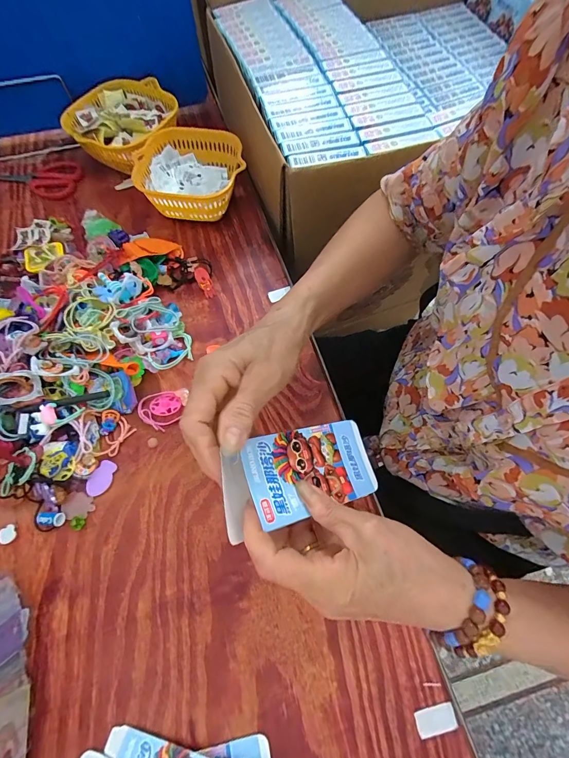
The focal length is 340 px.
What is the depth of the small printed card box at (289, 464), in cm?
26.8
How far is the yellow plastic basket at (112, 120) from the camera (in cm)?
52.1
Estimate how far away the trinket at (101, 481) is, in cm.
34.9
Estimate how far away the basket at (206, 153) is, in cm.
48.3
